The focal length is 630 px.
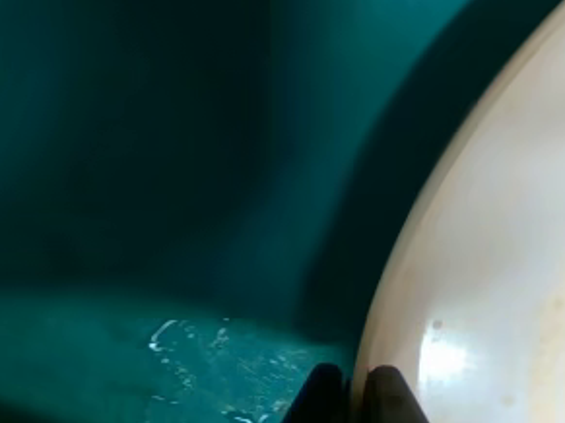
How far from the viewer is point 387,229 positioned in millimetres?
99

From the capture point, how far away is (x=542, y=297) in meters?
0.103

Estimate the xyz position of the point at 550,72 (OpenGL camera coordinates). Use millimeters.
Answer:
(40, 21, -89)

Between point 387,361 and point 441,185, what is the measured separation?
0.101 ft

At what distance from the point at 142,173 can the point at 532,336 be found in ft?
0.228

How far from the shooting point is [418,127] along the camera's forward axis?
93mm

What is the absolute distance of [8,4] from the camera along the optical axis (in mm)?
83

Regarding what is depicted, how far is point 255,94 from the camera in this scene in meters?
0.088

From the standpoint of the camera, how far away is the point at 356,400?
0.351ft

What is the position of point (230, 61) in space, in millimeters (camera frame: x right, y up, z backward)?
(-7, 21, -87)

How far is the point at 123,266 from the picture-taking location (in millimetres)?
98

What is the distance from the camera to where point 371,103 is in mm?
90

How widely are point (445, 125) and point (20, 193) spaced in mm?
62

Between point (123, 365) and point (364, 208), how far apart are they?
4.6 cm

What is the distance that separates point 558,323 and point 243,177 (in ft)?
0.195

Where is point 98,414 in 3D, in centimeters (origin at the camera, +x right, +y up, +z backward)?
(-3.0, -3.3, -10.9)

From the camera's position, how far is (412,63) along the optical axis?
88mm

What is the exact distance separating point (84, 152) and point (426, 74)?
50mm
